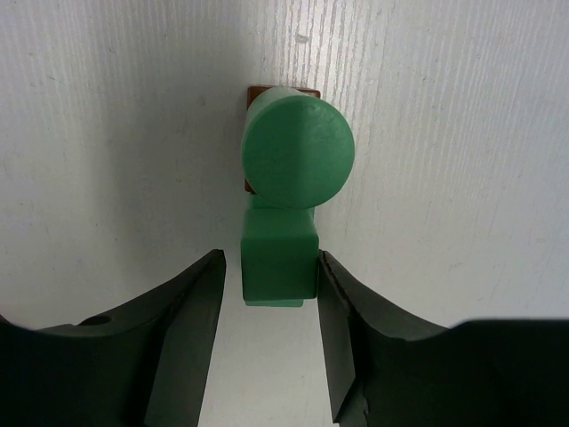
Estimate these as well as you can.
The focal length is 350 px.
- Could you tell me how far to the left or right the mint-green rectangular wooden block located at <280, 248> is from the fingers, in cm? Use signs: + is right.
= +0.5
- What distance is the upright mint-green wooden cylinder located at <297, 148> from the robot's fingertips, in cm?
= 7.3
